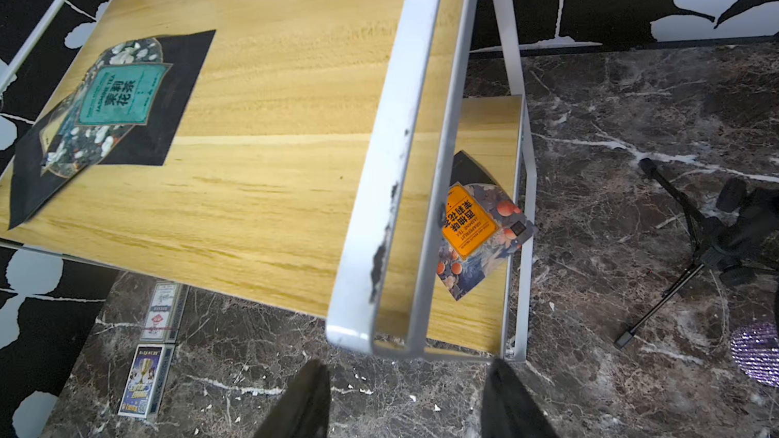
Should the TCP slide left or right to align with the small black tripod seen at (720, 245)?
right

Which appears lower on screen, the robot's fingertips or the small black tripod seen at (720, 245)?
the robot's fingertips

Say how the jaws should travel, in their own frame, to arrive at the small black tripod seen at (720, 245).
right by 0.258 m, then down by 0.086 m, then forward by 0.167 m

